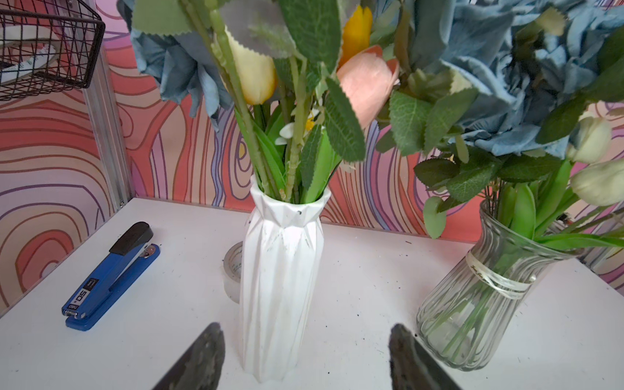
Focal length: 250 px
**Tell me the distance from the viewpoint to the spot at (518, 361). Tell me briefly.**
It's roughly 37.7 cm from the lens.

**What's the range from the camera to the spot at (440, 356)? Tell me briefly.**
Depth: 35.6 cm.

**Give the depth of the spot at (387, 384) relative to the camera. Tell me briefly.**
Somewhere near 31.7 cm.

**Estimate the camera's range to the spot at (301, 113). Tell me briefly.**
It's 13.1 cm away.

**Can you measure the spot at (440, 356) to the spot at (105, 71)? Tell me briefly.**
72.4 cm

